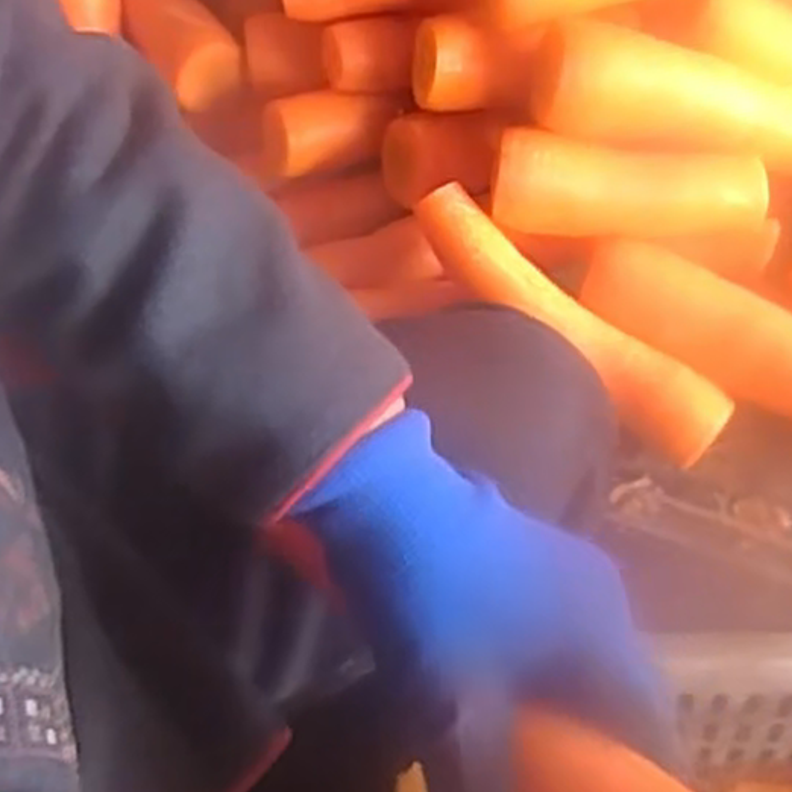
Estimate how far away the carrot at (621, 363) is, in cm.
57.7
